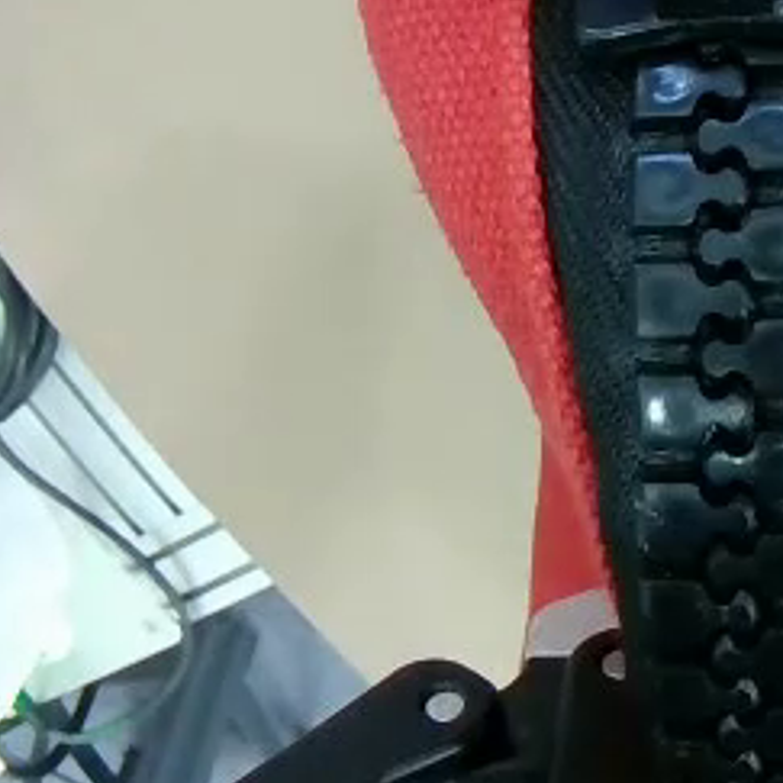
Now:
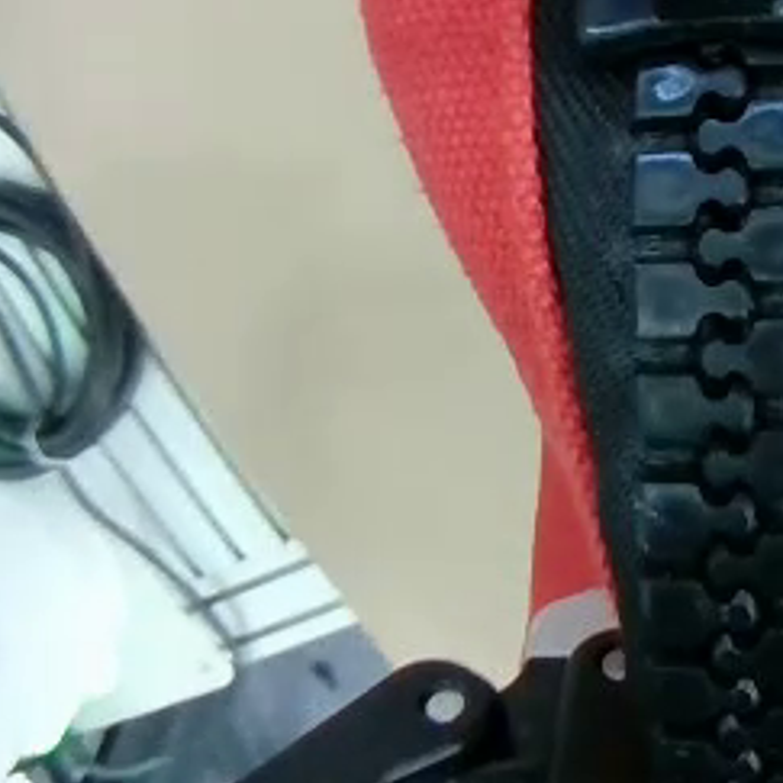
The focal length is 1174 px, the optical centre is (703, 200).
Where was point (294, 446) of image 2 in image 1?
[176, 393]
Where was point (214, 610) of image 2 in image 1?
[158, 567]
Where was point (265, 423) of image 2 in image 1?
[145, 371]
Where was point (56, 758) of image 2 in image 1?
[19, 727]
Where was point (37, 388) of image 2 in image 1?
out of view
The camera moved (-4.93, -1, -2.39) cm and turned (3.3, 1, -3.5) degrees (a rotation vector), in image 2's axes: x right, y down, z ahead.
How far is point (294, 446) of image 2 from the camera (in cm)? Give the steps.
In image 1: (176, 393)
Lens distortion: too large to triangulate
Depth ≈ 39.5 cm
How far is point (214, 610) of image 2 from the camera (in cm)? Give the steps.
In image 1: (158, 567)
Lens distortion: too large to triangulate
Depth ≈ 56.9 cm
